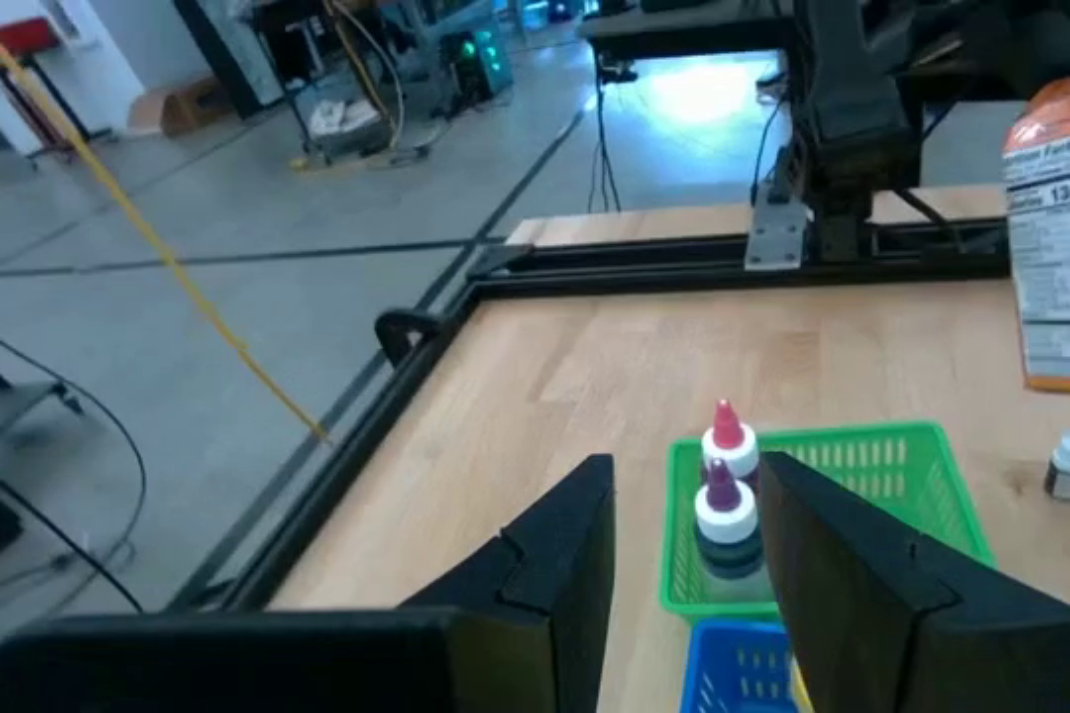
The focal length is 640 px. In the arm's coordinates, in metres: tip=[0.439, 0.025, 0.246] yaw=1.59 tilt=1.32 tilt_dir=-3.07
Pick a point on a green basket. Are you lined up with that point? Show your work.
Green basket: at (888, 462)
Going straight down, the gripper lands: below the image
Offset right in the image ≈ 0.105 m
Offset up in the image ≈ 0.190 m
Image right, in the arm's axes = (cos(yaw), sin(yaw)) = (cos(1.59), sin(1.59)) = (-0.019, 1.000)
Image up, in the arm's axes = (-sin(yaw), cos(yaw)) = (-1.000, -0.019)
Move = offset right * image right + offset up * image up = 0.105 * (-0.019, 1.000) + 0.190 * (-1.000, -0.019) = (-0.192, 0.101) m
Target = tip + move = (0.439, 0.025) + (-0.192, 0.101) = (0.247, 0.126) m
Length of the move = sqrt((-0.192)^2 + 0.101^2) = 0.217 m
Lined up (within 0.02 m)? 0.217 >= 0.02, so no
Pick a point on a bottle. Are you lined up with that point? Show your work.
Bottle: at (730, 444)
Going straight down, the gripper lands: below the image
Offset right in the image ≈ 0.015 m
Offset up in the image ≈ 0.151 m
Image right, in the arm's axes = (cos(yaw), sin(yaw)) = (cos(1.59), sin(1.59)) = (-0.019, 1.000)
Image up, in the arm's axes = (-sin(yaw), cos(yaw)) = (-1.000, -0.019)
Move = offset right * image right + offset up * image up = 0.015 * (-0.019, 1.000) + 0.151 * (-1.000, -0.019) = (-0.151, 0.012) m
Target = tip + move = (0.439, 0.025) + (-0.151, 0.012) = (0.288, 0.037) m
Length of the move = sqrt((-0.151)^2 + 0.012^2) = 0.151 m
Lined up (within 0.02 m)? 0.151 >= 0.02, so no
